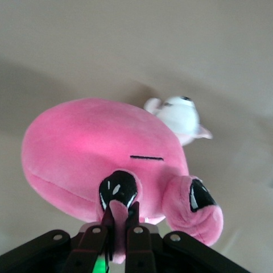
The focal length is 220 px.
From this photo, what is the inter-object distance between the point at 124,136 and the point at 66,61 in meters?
0.391

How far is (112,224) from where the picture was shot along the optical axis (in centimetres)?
13.1

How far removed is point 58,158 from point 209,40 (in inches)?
21.25

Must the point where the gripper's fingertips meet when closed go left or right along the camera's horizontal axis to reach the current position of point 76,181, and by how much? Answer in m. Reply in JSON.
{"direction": "left", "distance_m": 0.037}

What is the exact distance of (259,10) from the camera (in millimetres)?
578

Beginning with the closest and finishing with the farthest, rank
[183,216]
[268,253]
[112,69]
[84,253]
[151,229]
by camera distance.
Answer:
[84,253] < [151,229] < [183,216] < [112,69] < [268,253]

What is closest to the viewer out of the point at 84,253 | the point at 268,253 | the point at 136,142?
the point at 84,253

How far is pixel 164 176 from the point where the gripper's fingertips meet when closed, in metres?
0.050

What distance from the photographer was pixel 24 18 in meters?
0.451

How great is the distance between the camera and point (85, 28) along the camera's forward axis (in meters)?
0.488

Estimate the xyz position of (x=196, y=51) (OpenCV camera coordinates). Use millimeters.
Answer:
(155, -222, 576)

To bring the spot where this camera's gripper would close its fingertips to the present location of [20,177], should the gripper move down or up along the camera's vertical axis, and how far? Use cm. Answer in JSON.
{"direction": "down", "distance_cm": 4.3}

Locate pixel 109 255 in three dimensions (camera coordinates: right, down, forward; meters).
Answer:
(-0.016, 0.069, 0.126)

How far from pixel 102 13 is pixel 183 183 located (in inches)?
17.89

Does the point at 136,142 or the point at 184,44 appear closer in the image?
the point at 136,142

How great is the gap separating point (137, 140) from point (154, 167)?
0.085ft

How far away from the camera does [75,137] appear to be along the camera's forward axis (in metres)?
0.184

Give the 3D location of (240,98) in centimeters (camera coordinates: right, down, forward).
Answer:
(31.7, -11.7, 66.7)

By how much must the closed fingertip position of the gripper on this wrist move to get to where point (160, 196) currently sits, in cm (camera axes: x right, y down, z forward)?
(3.0, -1.5, 1.6)

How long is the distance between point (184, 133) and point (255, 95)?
370 millimetres

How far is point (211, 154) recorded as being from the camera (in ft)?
2.369

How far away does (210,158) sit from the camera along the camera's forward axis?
2.382 feet

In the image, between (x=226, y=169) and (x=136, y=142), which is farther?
(x=226, y=169)

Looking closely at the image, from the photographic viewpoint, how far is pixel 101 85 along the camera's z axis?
1.783 feet

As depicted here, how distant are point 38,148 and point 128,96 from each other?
40.7cm

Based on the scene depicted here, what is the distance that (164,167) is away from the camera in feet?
0.605

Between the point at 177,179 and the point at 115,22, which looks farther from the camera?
the point at 115,22
